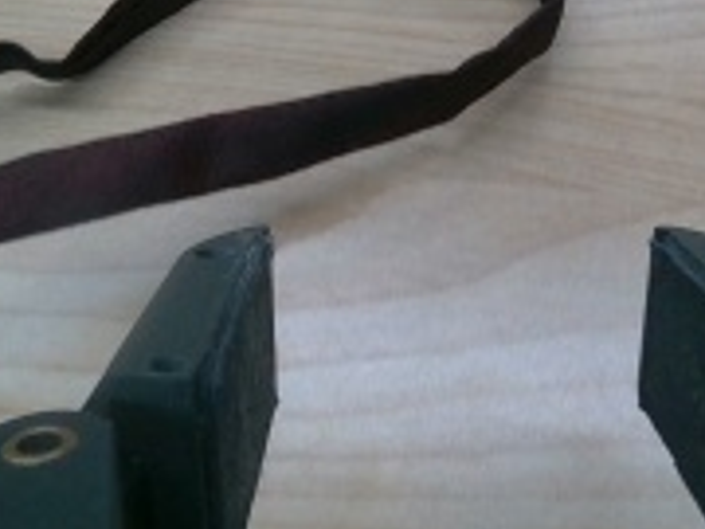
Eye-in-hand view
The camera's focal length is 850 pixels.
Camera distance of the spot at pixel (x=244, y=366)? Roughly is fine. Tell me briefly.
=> Relative to the camera, the spot at pixel (x=244, y=366) sits at a depth of 89 mm.
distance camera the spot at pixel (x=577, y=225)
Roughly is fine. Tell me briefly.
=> Along the camera's viewing axis, the spot at pixel (x=577, y=225) is 161 mm out.
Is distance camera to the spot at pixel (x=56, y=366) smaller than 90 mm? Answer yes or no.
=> No
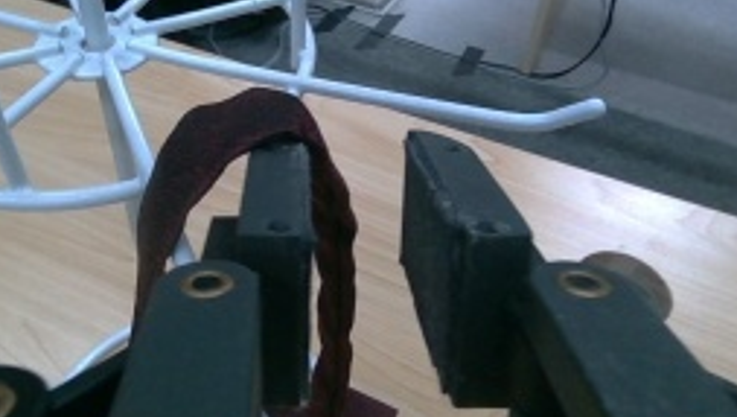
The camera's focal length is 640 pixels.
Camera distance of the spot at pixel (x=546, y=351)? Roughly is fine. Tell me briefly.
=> Relative to the camera, the spot at pixel (x=546, y=351) sits at a depth of 70 mm.
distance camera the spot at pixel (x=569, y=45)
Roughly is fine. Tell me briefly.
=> Along the camera's viewing axis, the spot at pixel (x=569, y=45) is 1729 mm out.
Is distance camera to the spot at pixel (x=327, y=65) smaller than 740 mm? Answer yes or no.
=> No
